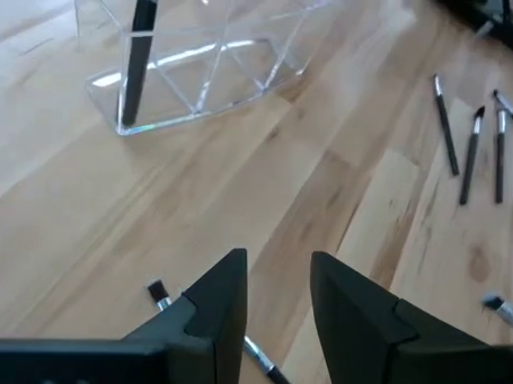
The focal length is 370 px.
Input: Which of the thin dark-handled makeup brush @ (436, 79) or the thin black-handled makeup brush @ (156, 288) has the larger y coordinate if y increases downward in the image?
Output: The thin black-handled makeup brush
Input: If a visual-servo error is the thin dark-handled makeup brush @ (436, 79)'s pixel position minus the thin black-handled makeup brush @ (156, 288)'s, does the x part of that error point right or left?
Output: Right
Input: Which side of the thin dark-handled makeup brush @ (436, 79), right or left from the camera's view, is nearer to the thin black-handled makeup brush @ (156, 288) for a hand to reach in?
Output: Left
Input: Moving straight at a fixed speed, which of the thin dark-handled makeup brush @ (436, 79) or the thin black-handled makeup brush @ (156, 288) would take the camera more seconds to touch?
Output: The thin dark-handled makeup brush
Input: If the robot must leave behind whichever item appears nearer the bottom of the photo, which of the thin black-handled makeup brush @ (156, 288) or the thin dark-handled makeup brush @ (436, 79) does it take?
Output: The thin dark-handled makeup brush
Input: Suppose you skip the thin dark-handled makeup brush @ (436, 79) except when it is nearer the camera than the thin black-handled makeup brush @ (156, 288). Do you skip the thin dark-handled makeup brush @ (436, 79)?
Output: Yes
